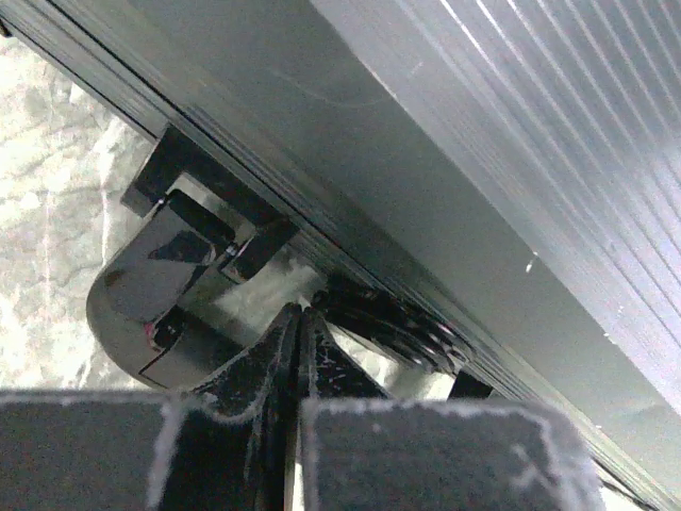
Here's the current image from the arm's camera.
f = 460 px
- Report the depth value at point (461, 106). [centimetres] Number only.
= 6.4
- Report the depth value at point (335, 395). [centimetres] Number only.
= 7.9
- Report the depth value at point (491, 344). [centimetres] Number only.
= 9.3
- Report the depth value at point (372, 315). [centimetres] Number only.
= 11.9
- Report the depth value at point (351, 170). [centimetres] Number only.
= 6.5
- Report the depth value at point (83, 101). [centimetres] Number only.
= 12.6
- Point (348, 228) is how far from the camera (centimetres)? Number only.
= 8.3
